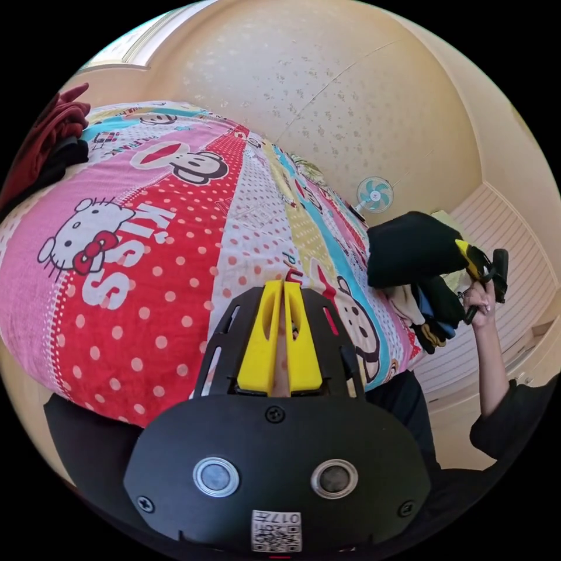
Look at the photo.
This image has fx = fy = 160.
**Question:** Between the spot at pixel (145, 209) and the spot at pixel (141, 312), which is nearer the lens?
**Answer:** The spot at pixel (141, 312)

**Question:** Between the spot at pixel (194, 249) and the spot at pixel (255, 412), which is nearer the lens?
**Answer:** The spot at pixel (255, 412)

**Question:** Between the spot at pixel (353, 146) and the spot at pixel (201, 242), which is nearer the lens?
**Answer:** The spot at pixel (201, 242)

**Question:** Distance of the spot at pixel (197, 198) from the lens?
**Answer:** 0.177 metres

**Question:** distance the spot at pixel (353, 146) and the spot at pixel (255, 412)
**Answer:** 1.778 metres

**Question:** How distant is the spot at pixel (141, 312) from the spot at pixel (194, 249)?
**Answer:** 0.070 metres

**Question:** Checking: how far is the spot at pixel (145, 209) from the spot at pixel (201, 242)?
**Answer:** 0.070 metres

